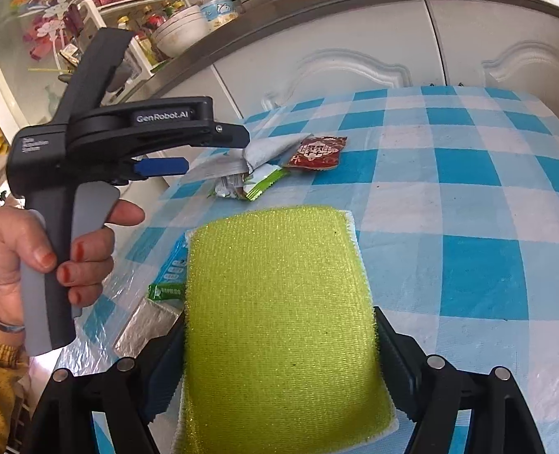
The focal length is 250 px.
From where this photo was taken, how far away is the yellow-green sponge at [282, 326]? Around 9.2 cm
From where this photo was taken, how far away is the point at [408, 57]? Around 29.9 cm
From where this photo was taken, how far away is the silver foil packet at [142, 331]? Around 16.9 cm
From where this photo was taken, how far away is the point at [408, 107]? Around 27.8 cm
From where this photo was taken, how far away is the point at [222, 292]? Around 10.3 cm
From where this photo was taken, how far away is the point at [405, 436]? Around 7.2 cm
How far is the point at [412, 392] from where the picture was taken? Around 5.9 cm
